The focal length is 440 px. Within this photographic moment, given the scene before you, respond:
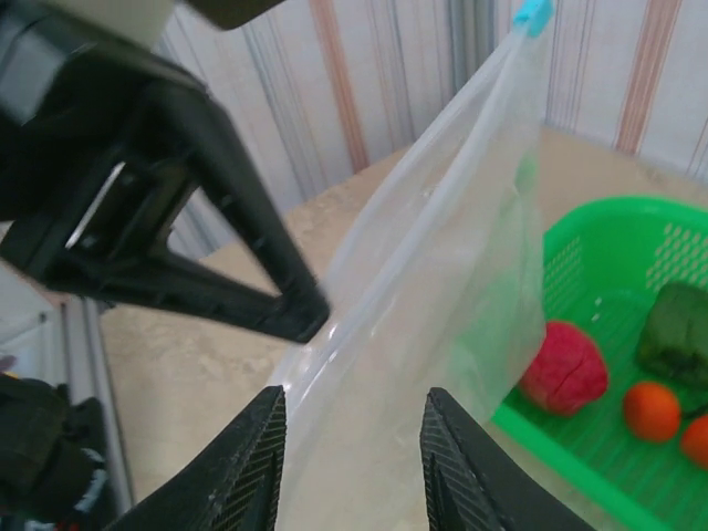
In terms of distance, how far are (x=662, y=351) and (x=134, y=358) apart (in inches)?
21.32

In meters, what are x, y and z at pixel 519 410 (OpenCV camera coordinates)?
(0.145, 0.128, 0.374)

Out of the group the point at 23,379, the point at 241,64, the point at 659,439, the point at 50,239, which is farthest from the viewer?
the point at 241,64

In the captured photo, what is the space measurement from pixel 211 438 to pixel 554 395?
31.5 cm

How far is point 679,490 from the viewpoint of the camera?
1.011 feet

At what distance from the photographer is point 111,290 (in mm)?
123

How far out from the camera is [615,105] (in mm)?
602

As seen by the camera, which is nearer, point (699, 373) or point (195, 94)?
point (195, 94)

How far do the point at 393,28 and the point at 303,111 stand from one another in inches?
7.56

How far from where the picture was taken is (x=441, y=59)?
0.753 m

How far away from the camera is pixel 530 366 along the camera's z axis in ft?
1.105

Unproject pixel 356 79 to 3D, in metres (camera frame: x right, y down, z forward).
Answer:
(0.009, -0.293, 0.693)

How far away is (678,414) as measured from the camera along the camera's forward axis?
12.21 inches

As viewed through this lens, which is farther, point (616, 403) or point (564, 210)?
point (564, 210)

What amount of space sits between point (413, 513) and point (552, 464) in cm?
13.1

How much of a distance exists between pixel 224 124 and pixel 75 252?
53mm

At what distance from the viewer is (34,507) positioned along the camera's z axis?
0.357 m

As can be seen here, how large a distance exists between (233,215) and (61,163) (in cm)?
4.6

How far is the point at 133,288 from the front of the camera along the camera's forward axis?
12.5cm

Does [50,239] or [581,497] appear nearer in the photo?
[50,239]

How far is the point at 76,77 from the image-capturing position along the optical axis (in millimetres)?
90

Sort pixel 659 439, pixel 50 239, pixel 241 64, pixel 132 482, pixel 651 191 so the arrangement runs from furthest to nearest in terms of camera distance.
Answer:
pixel 241 64
pixel 651 191
pixel 132 482
pixel 659 439
pixel 50 239

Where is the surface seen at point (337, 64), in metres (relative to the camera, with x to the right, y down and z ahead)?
(-0.021, -0.303, 0.665)
